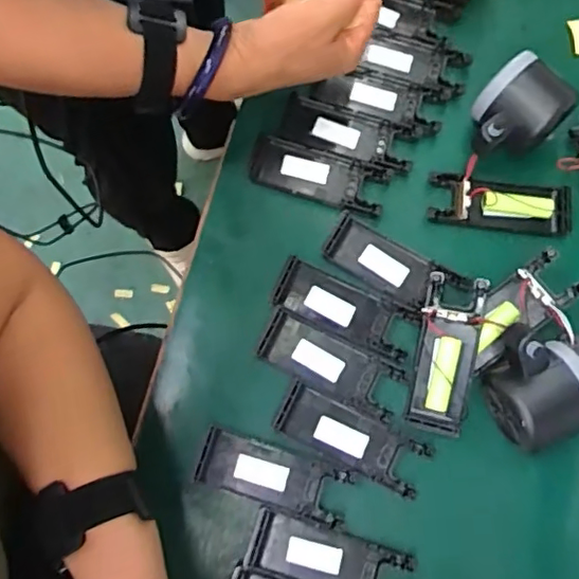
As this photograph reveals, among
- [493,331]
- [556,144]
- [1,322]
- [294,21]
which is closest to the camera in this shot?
[1,322]

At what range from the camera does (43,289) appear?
1.084 feet

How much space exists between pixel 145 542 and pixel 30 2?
0.965 feet

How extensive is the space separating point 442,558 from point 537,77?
332 millimetres

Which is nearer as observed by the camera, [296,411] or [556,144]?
[296,411]

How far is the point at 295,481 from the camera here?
0.404 metres

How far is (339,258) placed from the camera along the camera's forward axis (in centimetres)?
44.1

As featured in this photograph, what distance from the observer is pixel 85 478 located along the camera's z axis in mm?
312

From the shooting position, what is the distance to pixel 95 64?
1.164 feet

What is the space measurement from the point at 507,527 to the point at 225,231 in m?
0.277

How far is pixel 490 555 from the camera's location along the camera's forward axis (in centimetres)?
39.1

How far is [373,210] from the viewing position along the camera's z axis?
446 millimetres

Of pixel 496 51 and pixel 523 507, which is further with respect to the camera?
pixel 496 51

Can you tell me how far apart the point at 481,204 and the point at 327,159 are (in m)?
0.119

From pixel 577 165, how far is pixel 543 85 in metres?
0.068

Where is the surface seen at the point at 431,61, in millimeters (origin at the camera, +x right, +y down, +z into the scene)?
(113, -182, 488)

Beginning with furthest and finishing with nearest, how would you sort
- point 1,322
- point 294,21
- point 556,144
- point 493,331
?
point 556,144 > point 493,331 > point 294,21 > point 1,322

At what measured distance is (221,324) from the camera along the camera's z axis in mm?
426

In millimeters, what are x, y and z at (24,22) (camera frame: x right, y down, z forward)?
(-143, -144, 324)

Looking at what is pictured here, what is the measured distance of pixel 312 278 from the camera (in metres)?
0.436

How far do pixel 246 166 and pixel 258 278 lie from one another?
88 millimetres

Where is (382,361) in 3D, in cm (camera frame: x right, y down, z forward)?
(6.5, 5.0, 42.2)
